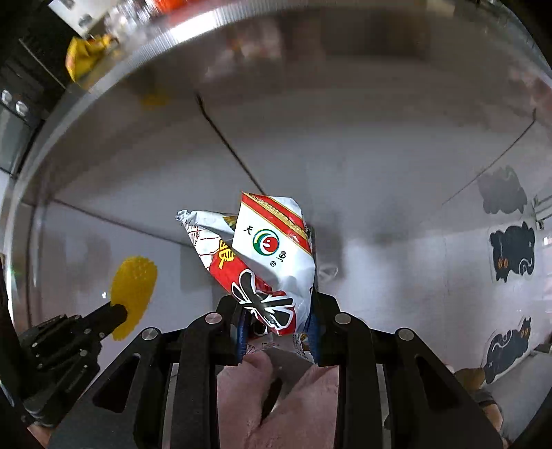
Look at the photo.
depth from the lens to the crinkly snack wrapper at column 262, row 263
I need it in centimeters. Estimated at 8.5 cm.
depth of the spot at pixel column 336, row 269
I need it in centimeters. Estimated at 68.9 cm.
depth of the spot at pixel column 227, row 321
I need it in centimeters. Estimated at 7.4 cm.
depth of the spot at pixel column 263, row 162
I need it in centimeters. Estimated at 21.6 cm.
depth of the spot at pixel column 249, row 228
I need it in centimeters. Estimated at 8.9 cm.
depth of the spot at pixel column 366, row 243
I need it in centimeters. Estimated at 66.5 cm.
